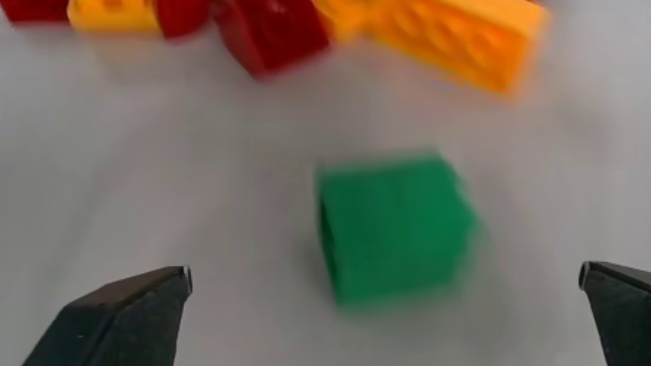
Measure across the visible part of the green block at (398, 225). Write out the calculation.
True size: about 3.9 cm
Endpoints: (391, 161), (407, 295)
Size in the image = sqrt((407 - 391)^2 + (295 - 161)^2) = 135 px
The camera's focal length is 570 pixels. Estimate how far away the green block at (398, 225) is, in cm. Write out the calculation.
Distance from the camera = focal length * true size / size in the image = 570 * 3.9 / 135 = 16.5 cm
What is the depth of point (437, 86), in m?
0.23
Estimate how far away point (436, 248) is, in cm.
15.4
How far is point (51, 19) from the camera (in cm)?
22.4
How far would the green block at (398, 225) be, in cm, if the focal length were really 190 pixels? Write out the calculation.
Distance from the camera = focal length * true size / size in the image = 190 * 3.9 / 135 = 5.5 cm
